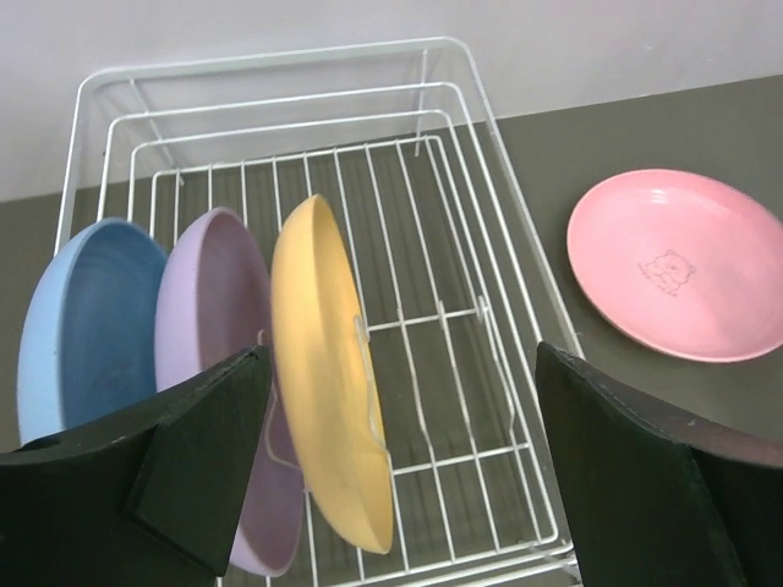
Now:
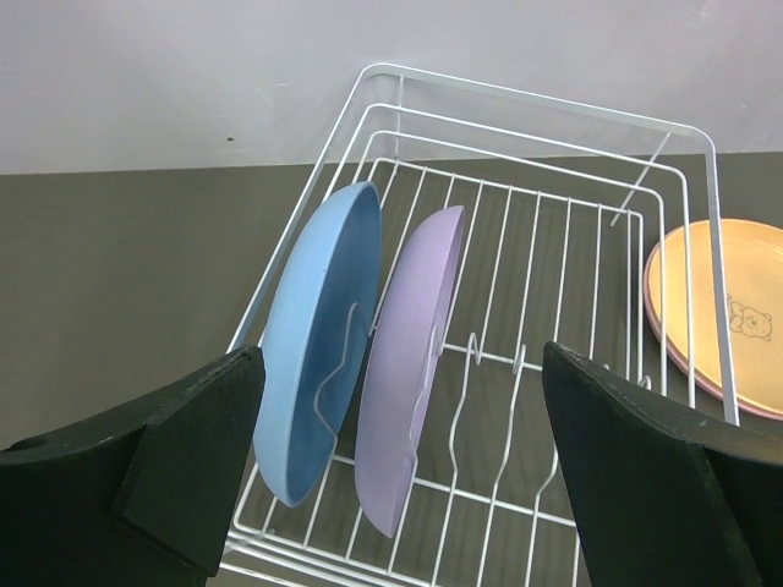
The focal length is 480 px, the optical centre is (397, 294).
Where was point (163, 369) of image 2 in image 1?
hidden
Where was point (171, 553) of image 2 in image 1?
on the gripper
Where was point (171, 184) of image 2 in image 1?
[51, 209]
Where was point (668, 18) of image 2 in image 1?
out of view
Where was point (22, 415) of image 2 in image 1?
out of view
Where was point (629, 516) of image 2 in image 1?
on the gripper
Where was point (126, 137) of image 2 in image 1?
out of view
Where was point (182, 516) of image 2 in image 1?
on the gripper
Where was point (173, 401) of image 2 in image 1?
on the gripper
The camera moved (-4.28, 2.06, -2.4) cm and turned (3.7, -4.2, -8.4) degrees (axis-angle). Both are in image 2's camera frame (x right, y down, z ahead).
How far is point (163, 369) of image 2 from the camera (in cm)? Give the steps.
In image 1: hidden, so can't triangulate
Depth by eye ~ 39.5 cm
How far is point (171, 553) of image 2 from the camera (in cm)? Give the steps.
In image 1: it moves with the camera, so can't triangulate
Depth by eye ~ 9.2 cm
